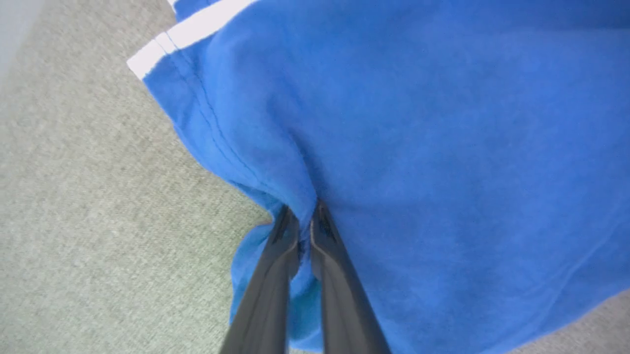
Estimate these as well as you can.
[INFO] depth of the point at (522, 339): 4.0in.
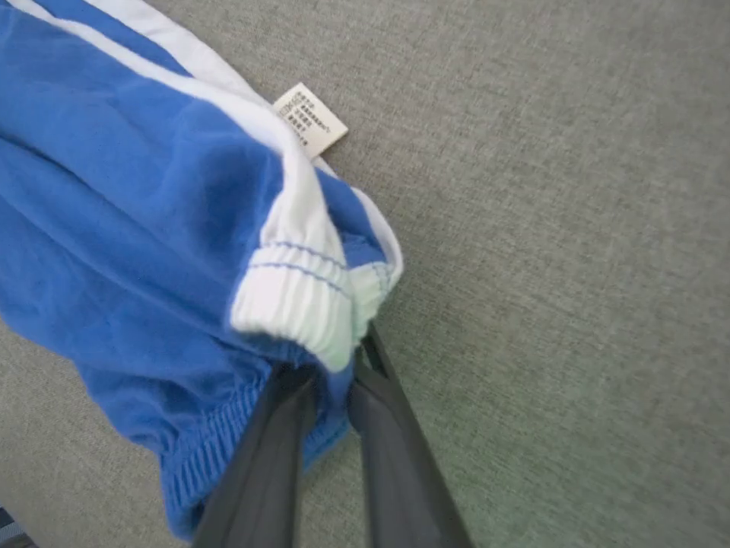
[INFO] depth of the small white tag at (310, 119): 5.5in.
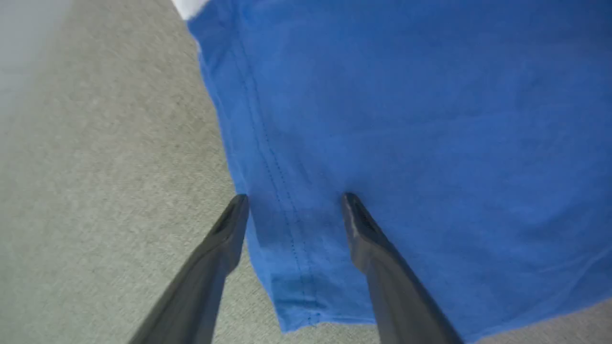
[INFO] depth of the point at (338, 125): 4.1in.
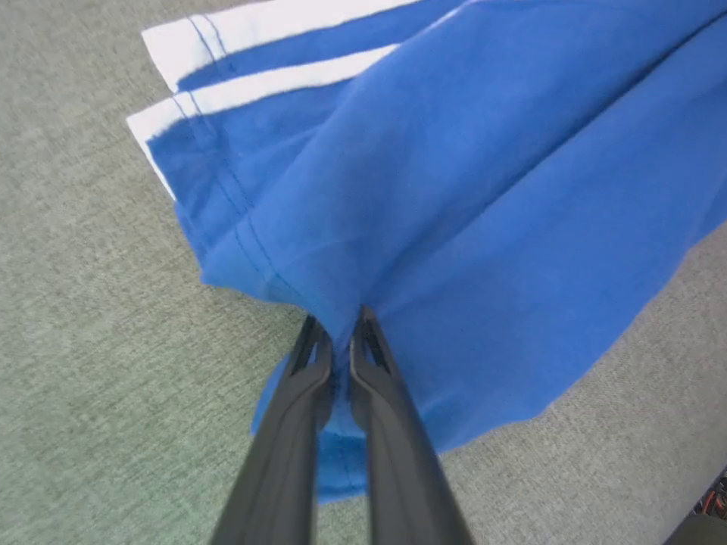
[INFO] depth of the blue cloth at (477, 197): 4.8in.
